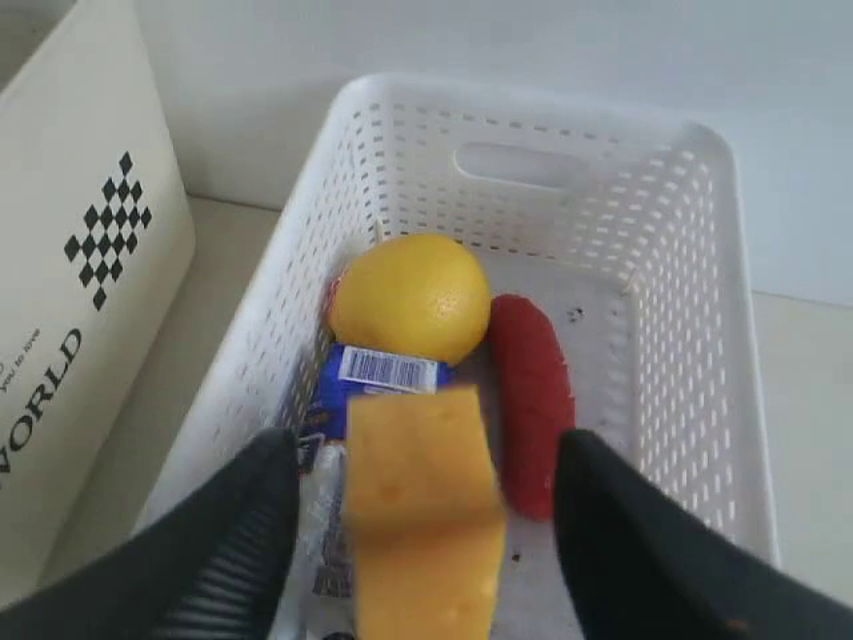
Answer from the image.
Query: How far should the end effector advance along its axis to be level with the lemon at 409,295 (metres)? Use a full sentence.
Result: The along-axis distance from the fingertips to the lemon at 409,295 works out to 0.118m.
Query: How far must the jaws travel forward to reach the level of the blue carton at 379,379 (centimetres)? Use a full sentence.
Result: Along where the gripper points, the separation between its tips and the blue carton at 379,379 is 9.4cm.
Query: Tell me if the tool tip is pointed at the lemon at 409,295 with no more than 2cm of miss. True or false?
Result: true
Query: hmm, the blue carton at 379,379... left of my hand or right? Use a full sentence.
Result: Relative to the end effector, the blue carton at 379,379 falls on the left.
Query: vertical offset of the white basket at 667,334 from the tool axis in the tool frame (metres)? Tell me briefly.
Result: It's 0.027m down.
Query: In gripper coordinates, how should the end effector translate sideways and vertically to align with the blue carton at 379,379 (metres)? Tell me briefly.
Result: You'd move 0.015m to the left and 0.029m down.
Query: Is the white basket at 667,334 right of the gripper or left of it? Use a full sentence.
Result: In the photo, the white basket at 667,334 is found to the right of the gripper.
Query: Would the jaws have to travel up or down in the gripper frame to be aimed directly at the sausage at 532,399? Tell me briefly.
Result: Move the gripper down.
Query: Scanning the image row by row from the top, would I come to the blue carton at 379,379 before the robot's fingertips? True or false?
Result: True.
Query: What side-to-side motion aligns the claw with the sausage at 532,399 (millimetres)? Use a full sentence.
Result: The TCP must translate sideways to align with the sausage at 532,399, by 40mm to the right.
